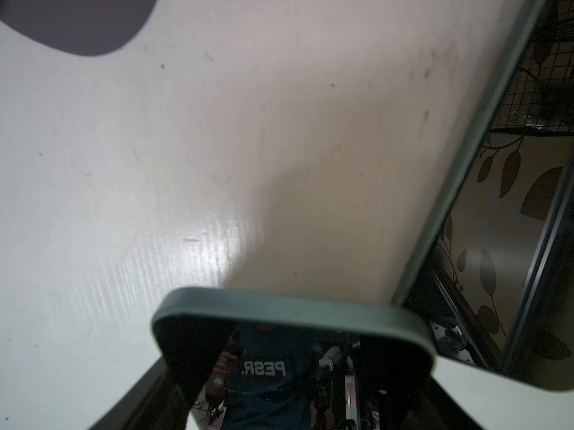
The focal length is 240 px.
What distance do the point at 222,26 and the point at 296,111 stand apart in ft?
0.110

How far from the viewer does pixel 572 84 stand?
62 millimetres

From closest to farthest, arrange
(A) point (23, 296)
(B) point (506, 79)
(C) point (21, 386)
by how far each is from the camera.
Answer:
1. (B) point (506, 79)
2. (A) point (23, 296)
3. (C) point (21, 386)

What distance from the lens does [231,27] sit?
0.243ft

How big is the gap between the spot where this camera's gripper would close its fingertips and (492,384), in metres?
0.087

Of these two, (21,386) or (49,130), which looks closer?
(49,130)

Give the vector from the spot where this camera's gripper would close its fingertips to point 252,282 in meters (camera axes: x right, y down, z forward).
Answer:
(-0.015, -0.021, 0.008)

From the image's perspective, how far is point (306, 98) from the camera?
0.077 meters

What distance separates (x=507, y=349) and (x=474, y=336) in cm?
1.2

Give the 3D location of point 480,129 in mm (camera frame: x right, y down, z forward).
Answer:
(55, -23, 67)

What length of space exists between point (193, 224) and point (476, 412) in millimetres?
143

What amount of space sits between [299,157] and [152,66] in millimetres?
58

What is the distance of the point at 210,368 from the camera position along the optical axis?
0.077 m

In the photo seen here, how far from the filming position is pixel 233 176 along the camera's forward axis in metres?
0.090

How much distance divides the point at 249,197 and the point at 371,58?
0.058m

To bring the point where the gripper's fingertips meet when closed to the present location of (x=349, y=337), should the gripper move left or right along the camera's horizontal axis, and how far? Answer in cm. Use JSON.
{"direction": "right", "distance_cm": 2.2}

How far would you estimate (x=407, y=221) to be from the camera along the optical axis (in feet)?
0.279

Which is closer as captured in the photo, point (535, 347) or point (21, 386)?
point (535, 347)

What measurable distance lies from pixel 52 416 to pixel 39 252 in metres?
0.117

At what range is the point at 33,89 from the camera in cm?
9.1

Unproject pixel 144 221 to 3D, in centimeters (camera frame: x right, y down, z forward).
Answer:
(-6.0, 0.2, 10.2)

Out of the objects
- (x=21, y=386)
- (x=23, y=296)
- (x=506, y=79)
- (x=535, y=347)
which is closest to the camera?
(x=506, y=79)

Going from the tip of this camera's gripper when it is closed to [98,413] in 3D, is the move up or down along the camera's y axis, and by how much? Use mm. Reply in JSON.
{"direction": "down", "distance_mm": 66}

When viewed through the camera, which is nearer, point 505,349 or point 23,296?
point 505,349

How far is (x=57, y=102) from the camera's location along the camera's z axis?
0.299ft

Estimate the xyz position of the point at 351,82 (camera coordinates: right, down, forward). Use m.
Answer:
(0.020, -0.039, 0.074)

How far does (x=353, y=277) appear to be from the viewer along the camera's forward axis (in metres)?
0.095
